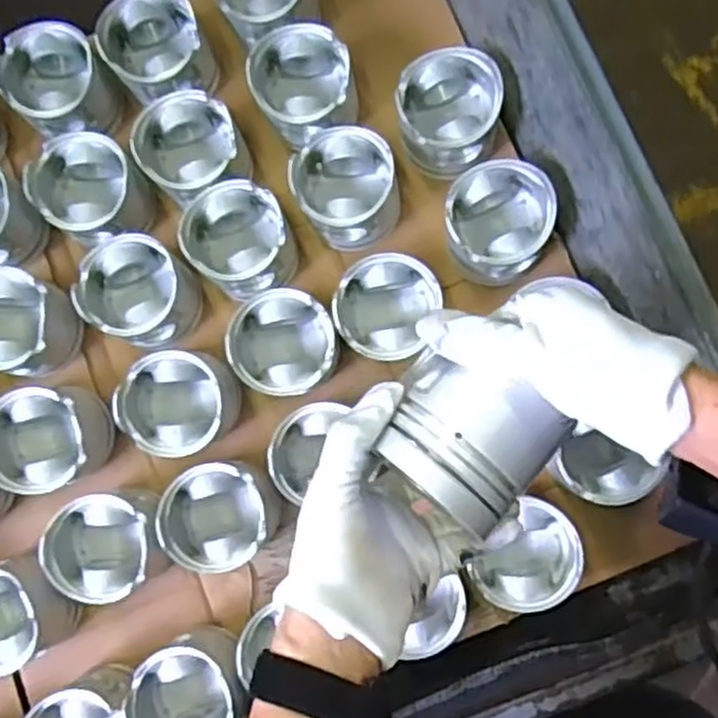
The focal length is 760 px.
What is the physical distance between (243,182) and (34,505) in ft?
1.205

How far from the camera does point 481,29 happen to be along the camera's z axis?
715 millimetres

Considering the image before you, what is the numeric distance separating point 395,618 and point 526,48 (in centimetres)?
47.7

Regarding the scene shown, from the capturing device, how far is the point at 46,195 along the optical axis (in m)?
0.718

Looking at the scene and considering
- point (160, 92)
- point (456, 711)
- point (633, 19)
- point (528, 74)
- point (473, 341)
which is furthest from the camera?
point (633, 19)

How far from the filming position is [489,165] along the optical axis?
0.657 meters

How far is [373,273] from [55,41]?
381mm

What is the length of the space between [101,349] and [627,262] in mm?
501

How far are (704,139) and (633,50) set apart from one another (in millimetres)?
187

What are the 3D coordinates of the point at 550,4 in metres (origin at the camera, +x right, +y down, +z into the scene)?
(0.145, -0.269, 0.574)

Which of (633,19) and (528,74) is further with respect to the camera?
(633,19)

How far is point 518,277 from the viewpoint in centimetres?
70.3

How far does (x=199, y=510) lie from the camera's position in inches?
27.31

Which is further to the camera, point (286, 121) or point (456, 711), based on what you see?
point (286, 121)

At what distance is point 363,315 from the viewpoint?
700 mm

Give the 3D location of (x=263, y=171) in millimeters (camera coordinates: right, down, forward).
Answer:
(-97, -190, 766)

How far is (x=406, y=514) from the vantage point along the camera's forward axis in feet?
1.451

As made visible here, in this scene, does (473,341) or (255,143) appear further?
(255,143)

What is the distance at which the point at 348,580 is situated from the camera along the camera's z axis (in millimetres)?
363

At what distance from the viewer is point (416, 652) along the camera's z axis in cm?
61.3

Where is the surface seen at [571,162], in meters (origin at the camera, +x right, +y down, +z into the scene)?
(0.179, -0.165, 0.634)

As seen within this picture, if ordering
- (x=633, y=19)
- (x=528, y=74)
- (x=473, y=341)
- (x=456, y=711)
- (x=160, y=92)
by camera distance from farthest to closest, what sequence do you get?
(x=633, y=19)
(x=160, y=92)
(x=528, y=74)
(x=456, y=711)
(x=473, y=341)

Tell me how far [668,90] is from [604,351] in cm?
106.1
